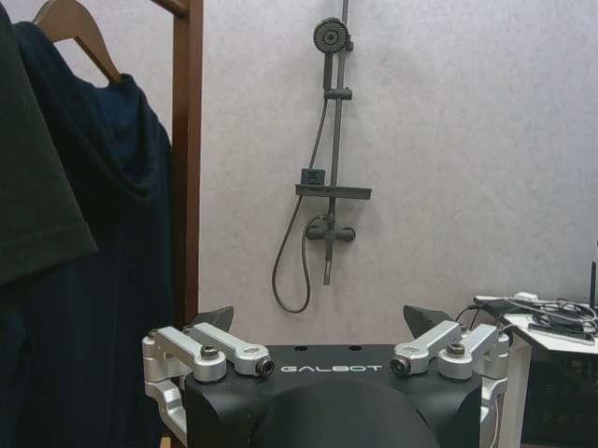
<question>If I drew a straight line from the point at 519,37 to the point at 574,230, how long would it be? (in centimeters) Roughly is fine. Answer in JSON.</question>
<answer>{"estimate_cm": 73}</answer>
<question>Quick one: depth of the point at 523,198? (in centimeters) Roughly is fine. Answer in JSON.</question>
<answer>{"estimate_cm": 119}</answer>
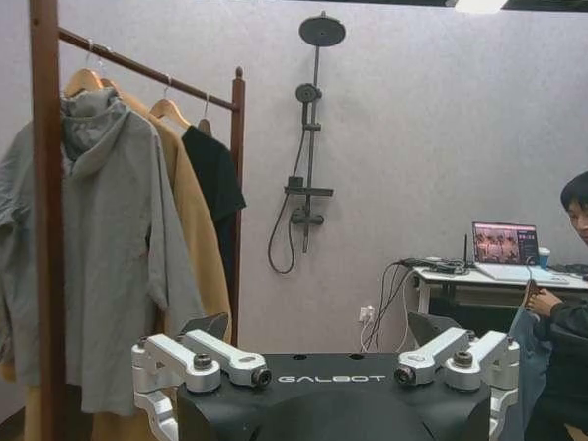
<question>If I drew a straight line from the point at 526,21 to the point at 407,168, how long would it be? (in centimeters) Roughly is fine. Answer in JSON.</question>
<answer>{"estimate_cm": 101}</answer>
<question>Quick one: depth of the point at 400,135? (in centimeters) Roughly is fine. Answer in JSON.</question>
<answer>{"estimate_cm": 195}</answer>
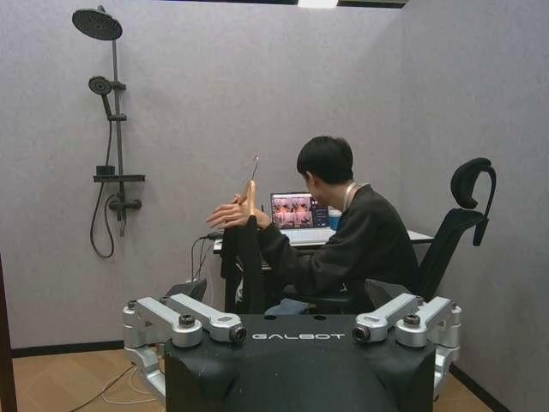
<question>If I drew a straight line from the point at 125,370 to the point at 202,80, how long would it be? (in centimeters) Roughly is fine. Answer in JSON.</question>
<answer>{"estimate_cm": 174}</answer>
<question>Quick one: depth of the point at 489,136? (in centimeters) Roughly is fine. Answer in JSON.</question>
<answer>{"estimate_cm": 131}</answer>
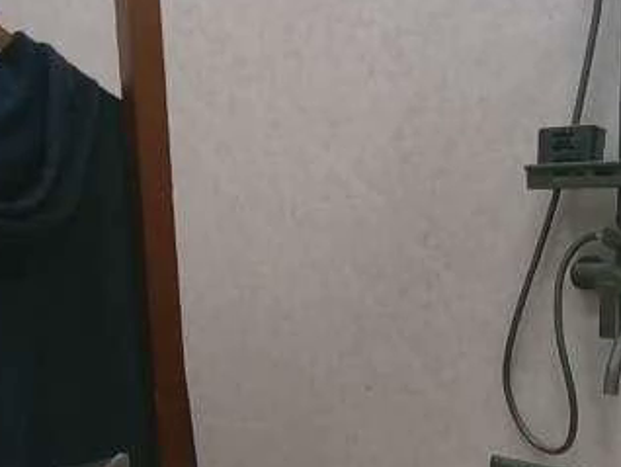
<question>If I drew a straight line from the point at 309,47 to the point at 580,368, how long would it be? (in centimeters) Roughly is fine. Answer in JSON.</question>
<answer>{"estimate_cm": 82}</answer>
<question>Quick one: depth of the point at 356,272? (in centimeters) Roughly is fine. Answer in JSON.</question>
<answer>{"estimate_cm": 140}</answer>
